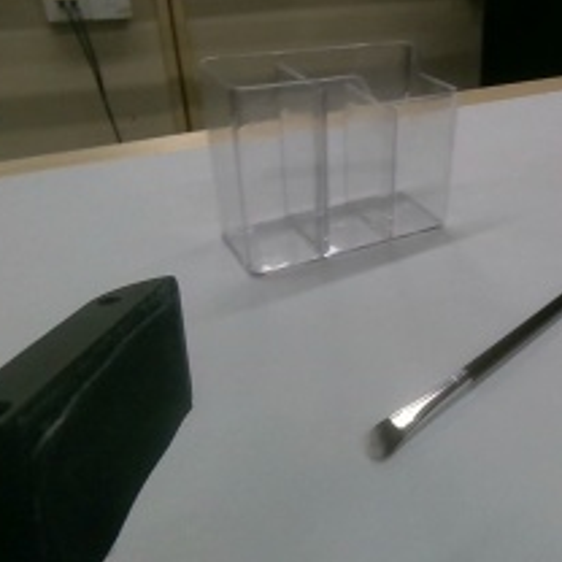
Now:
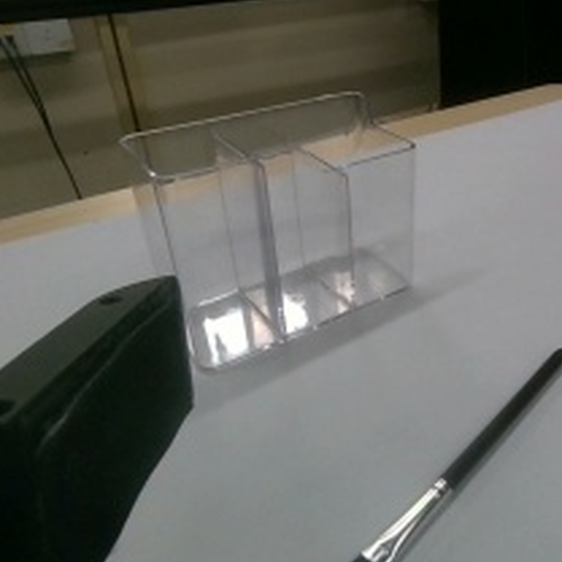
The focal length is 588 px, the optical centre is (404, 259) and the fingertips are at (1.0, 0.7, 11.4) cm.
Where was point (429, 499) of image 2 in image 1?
[452, 382]
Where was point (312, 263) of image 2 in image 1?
[354, 200]
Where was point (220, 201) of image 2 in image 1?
[279, 144]
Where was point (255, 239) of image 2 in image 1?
[309, 173]
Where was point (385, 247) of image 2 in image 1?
[422, 192]
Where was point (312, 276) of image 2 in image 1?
[353, 211]
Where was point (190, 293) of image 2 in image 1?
[248, 205]
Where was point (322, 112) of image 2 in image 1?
[377, 60]
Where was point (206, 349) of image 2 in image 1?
[258, 259]
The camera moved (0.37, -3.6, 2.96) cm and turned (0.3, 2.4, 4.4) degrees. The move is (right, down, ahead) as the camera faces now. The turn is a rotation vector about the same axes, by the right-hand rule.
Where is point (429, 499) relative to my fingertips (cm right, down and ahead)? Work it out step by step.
Match in image 1: (452, 382)
Lens distortion: small
With the camera's turn undone = (452, 382) rotated by (-0.3, -2.4, -4.4) degrees = (437, 382)
Disparity in y = 382 - 499 = -117 px
Pixels from centre = 382 - 259 = 123 px
Depth = (focal length * move down - pixels from centre * move ahead) / disparity = (588 * (-3.6) - 123 * 2.96) / (-117) = (-2116.8 - 364.08) / (-117) = -2480.88 / (-117) = 21.2 cm
Right of the camera = (x - centre x) * depth / focal length = (429 - 404) * 21.2 / 588 = 0.9 cm
Down from the camera = (y - centre y) * depth / focal length = (499 - 259) * 21.2 / 588 = 8.7 cm
From the fingertips = (right, down, depth) - fingertips = (0.9, 8.7, 21.2) - (1.0, 0.7, 11.4) = (-0.1, 8.0, 9.8) cm
Between the fingers? no
